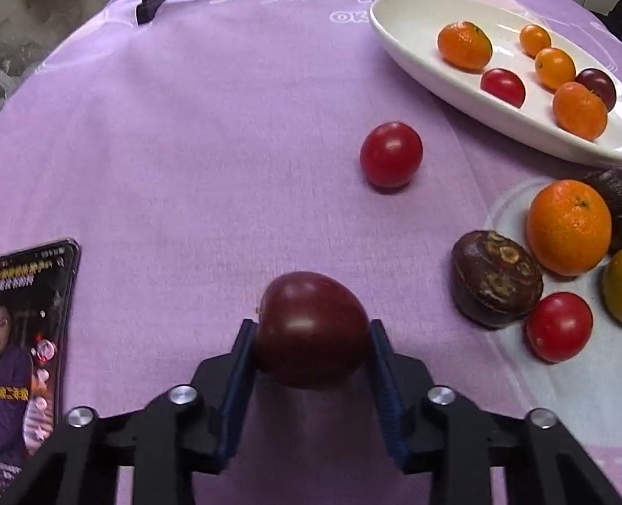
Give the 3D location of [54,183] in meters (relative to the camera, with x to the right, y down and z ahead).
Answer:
(-0.165, -0.043, 0.176)

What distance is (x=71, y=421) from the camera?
6.2cm

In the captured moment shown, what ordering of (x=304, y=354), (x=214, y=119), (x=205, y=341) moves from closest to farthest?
(x=304, y=354) < (x=205, y=341) < (x=214, y=119)

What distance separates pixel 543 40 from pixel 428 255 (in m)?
0.281

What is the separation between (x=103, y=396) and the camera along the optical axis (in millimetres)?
116

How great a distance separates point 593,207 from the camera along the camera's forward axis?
4.60 inches

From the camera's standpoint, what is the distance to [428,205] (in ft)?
0.530

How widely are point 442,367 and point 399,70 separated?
0.208 m

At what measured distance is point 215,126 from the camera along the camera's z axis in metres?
0.195

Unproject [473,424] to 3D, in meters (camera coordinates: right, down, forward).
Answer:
(0.037, 0.039, 0.066)

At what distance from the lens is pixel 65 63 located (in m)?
0.263

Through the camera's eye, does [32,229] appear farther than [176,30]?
No

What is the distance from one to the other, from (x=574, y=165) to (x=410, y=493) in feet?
0.706

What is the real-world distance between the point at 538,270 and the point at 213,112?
0.200 metres

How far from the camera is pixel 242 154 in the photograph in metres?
0.181

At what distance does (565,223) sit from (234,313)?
0.144 metres

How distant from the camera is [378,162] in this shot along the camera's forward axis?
0.502 ft

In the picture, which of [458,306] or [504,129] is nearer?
[458,306]

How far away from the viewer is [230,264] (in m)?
0.146

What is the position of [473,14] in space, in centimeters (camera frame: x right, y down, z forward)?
(16.9, -24.6, 27.0)

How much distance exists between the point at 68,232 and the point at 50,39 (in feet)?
4.156

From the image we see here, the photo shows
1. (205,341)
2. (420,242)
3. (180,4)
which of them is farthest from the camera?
(180,4)

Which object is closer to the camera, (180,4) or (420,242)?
(420,242)
